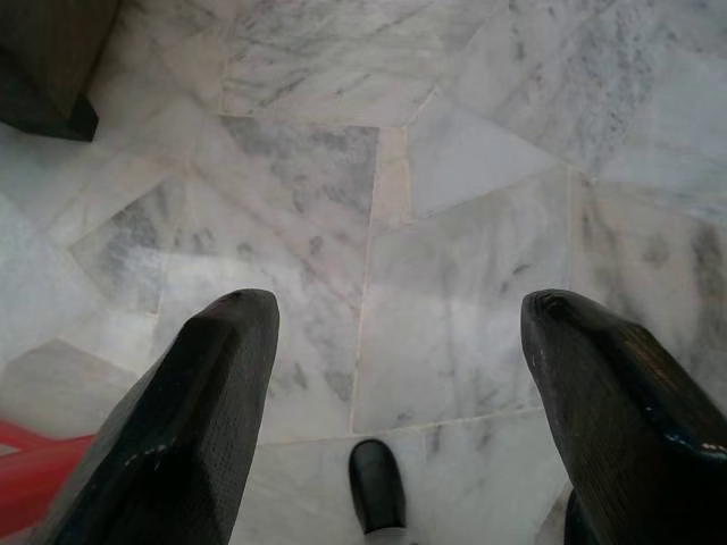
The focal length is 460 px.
less depth (the spot at pixel (611, 192) vs the spot at pixel (262, 294)):
spot at pixel (262, 294)
the spot at pixel (695, 124) depth (inches):
32.0
the spot at pixel (356, 25) depth value (inches):
33.7
